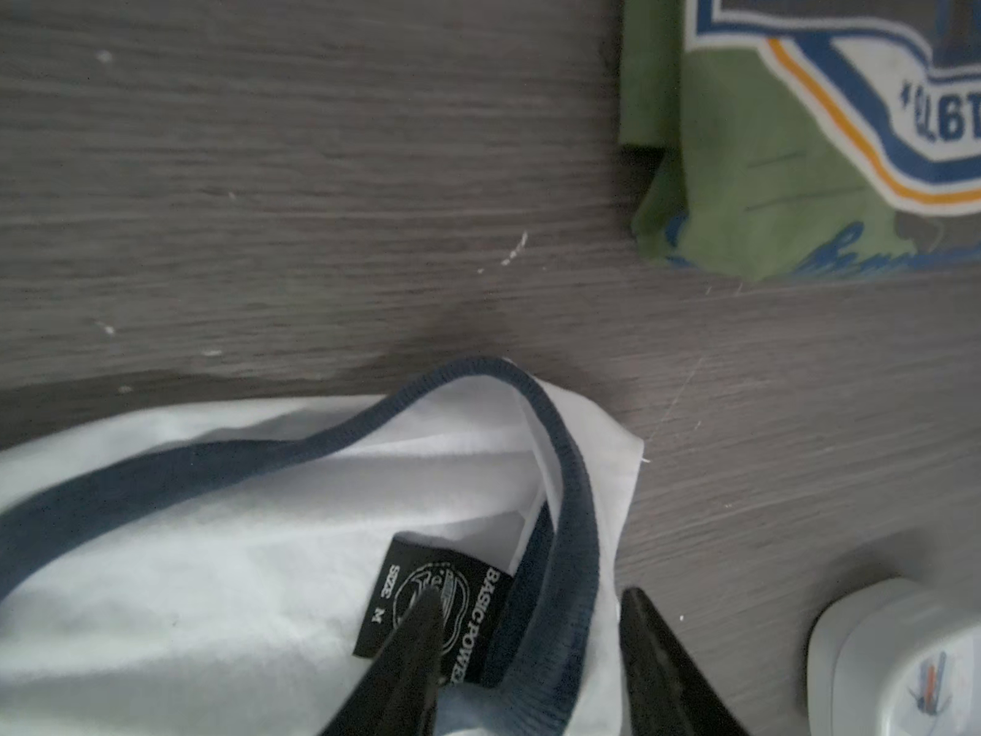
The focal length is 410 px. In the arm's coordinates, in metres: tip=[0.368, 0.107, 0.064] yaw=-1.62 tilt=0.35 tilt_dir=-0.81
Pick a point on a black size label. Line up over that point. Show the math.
Black size label: pixel (482, 594)
Spot straight below the gripper: (504, 506)
Error right in the image: about -0.009 m
Error up in the image: about -0.026 m
Image right, in the arm's axes = (cos(yaw), sin(yaw)) = (cos(-1.62), sin(-1.62)) = (-0.049, -0.999)
Image up, in the arm's axes = (-sin(yaw), cos(yaw)) = (0.999, -0.049)
Move = error right * image right + error up * image up = -0.009 * (-0.049, -0.999) + (-0.026) * (0.999, -0.049) = (-0.026, 0.010) m
Target = tip + move = (0.368, 0.107) + (-0.026, 0.010) = (0.342, 0.117) m
Distance to move = sqrt((-0.026)^2 + 0.010^2) = 0.028 m
Lined up to begin with (within 0.02 m)? 0.028 >= 0.02, so no
